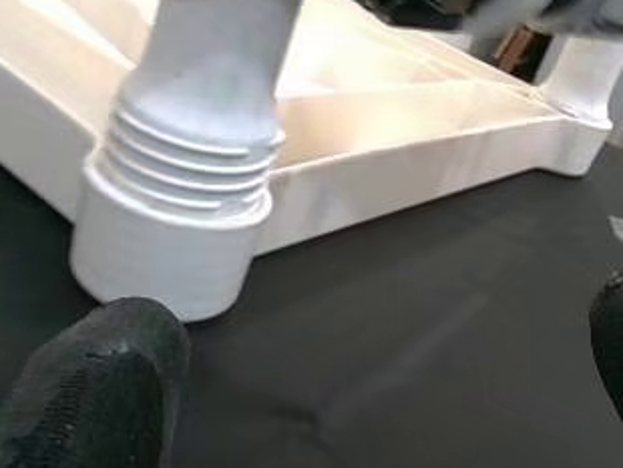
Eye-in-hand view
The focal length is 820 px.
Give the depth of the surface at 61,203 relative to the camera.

26 centimetres.

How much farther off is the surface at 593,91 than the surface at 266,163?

28 centimetres.

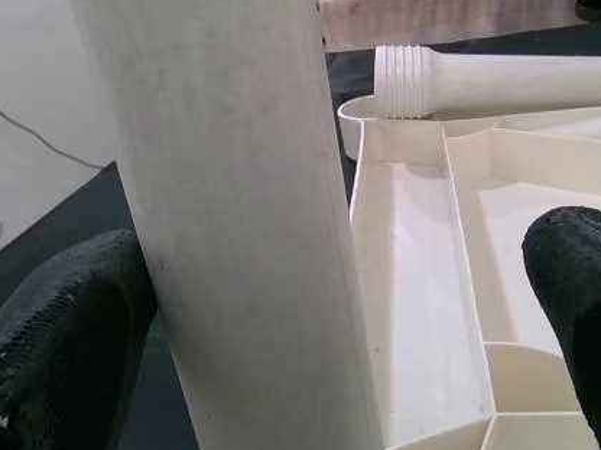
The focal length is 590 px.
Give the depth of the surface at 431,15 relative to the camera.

80 centimetres.

